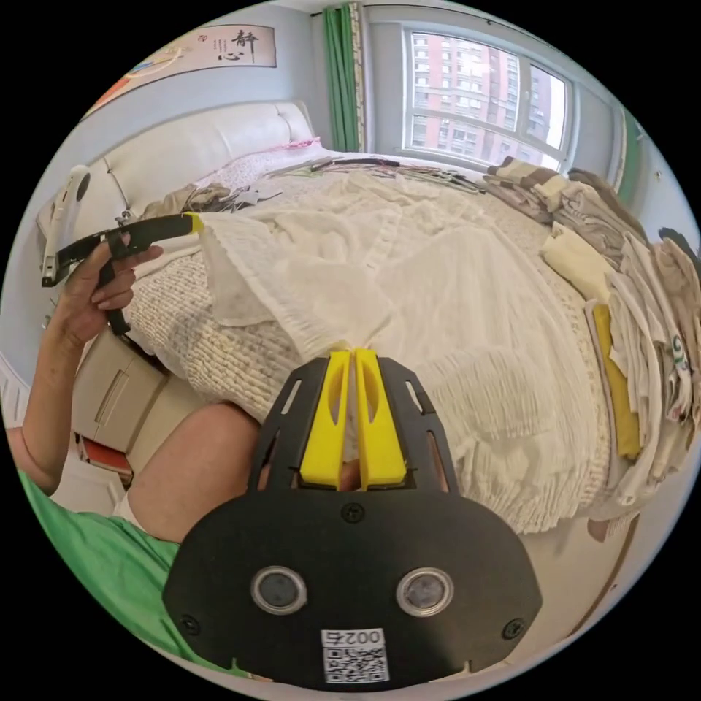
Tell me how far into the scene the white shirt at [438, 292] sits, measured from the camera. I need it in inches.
10.3 in
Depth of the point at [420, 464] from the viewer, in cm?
6.1 cm
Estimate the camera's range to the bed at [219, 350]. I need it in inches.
10.1 in
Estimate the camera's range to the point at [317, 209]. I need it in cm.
41.8 cm
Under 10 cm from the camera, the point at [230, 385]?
no
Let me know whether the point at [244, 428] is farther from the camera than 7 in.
yes
